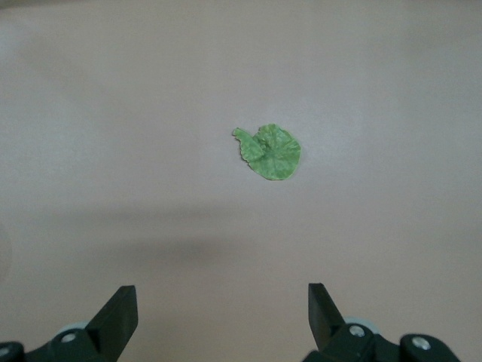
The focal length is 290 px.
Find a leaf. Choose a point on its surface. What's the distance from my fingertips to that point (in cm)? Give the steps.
Where the fingertips would meet: pixel (223, 288), depth ≈ 16.4 cm
Leaf: pixel (272, 152), depth ≈ 59.3 cm
Ahead = object depth − fingertip depth = 59.3 − 16.4 = 42.9 cm
Right of the fingertips ≈ 7.1 cm
Down from the fingertips ≈ -12.0 cm
Straight-line distance = √(ahead² + right² + down²) = √(42.9² + 7.1² + (-12.0)²) = 45.1 cm
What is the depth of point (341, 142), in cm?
59.8
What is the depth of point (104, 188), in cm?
60.4
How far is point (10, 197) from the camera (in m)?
0.60
